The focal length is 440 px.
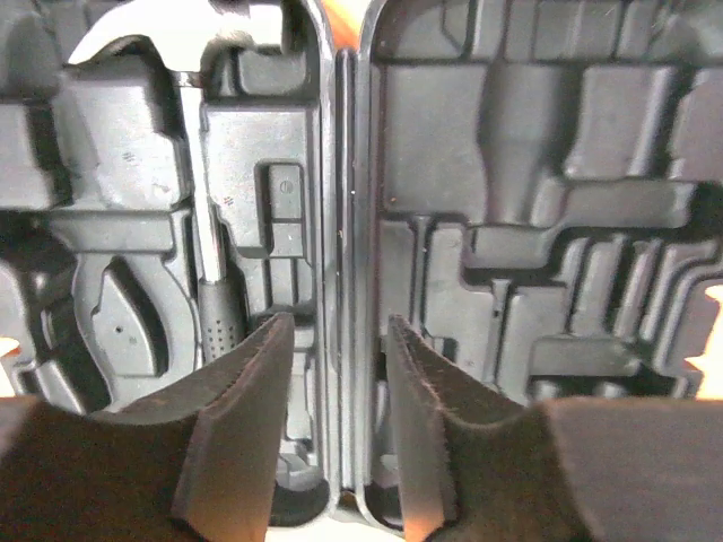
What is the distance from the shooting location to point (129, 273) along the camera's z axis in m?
0.193

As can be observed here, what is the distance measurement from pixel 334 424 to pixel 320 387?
21 mm

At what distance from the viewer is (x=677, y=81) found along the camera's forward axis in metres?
0.148

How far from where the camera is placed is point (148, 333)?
196mm

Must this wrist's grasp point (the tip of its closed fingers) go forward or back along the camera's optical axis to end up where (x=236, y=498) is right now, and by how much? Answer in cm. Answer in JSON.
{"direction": "back", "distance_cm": 7.0}

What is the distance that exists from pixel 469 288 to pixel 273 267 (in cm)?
8.3

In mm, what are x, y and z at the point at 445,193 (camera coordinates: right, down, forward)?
(34, -29, 170)

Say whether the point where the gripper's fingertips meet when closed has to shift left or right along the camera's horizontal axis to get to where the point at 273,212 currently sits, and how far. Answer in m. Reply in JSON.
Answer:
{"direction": "left", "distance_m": 0.027}

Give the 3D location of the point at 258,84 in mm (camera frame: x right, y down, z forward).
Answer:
(-36, -67, 158)

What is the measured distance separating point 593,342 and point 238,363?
0.167 metres

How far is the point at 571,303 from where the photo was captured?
182 millimetres

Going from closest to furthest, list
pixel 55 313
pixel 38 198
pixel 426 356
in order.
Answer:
pixel 426 356 < pixel 38 198 < pixel 55 313

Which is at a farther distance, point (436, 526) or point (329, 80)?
point (329, 80)

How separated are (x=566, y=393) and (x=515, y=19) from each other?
0.163 m

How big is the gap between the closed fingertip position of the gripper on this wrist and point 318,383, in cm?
5.9

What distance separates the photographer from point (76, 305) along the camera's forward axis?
0.646 ft

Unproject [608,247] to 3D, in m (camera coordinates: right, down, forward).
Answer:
(0.098, -0.008, 0.171)

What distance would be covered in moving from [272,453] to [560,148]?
0.142 m

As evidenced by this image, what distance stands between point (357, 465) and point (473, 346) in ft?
0.270

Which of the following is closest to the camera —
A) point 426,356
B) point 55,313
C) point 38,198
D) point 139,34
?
point 426,356

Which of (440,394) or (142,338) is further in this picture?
(142,338)

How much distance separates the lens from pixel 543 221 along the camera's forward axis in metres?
0.174

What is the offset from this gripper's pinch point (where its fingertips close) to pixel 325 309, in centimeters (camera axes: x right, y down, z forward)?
(-0.7, -0.2, 3.3)

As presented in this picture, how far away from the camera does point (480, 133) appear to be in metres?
0.164

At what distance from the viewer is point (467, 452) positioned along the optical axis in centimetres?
4.8

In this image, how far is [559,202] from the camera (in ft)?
0.565

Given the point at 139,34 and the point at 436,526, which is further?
the point at 139,34
